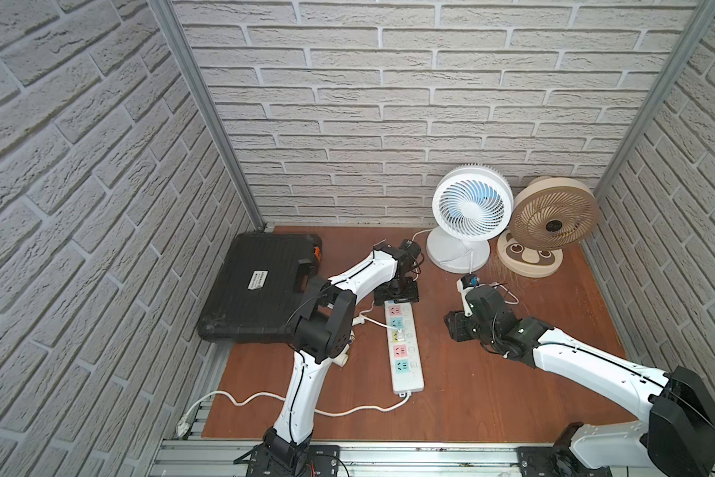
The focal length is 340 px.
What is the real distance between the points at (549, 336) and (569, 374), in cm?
6.7
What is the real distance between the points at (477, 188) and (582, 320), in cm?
51.3
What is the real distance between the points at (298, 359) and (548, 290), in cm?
79.4
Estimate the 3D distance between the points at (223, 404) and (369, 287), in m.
0.522
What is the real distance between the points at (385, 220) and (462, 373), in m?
0.620
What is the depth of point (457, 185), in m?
0.889
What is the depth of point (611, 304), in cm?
108.9
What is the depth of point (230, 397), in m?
0.844
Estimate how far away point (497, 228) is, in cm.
93.8
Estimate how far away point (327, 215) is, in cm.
121.3
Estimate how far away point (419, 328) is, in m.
0.968
